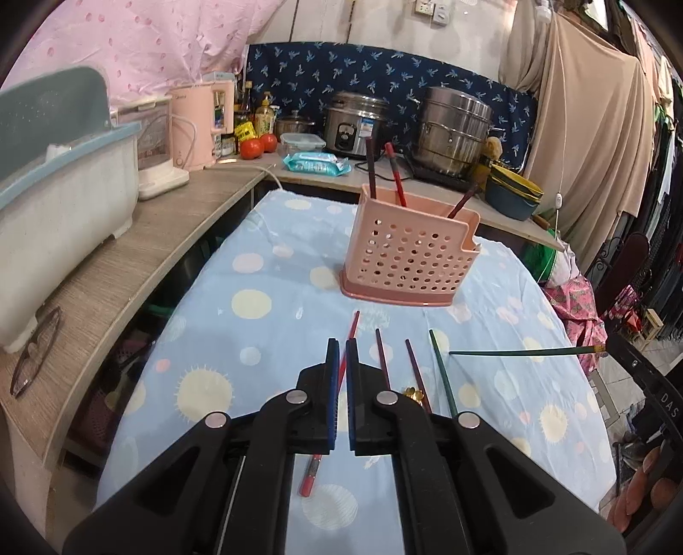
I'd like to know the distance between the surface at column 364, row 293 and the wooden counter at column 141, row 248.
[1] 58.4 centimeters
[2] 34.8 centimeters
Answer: 2
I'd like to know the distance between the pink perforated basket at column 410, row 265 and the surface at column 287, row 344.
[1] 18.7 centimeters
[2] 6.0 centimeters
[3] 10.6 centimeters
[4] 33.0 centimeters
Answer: 1
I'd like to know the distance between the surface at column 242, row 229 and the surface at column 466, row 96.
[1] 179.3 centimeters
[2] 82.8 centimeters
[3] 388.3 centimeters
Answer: 2
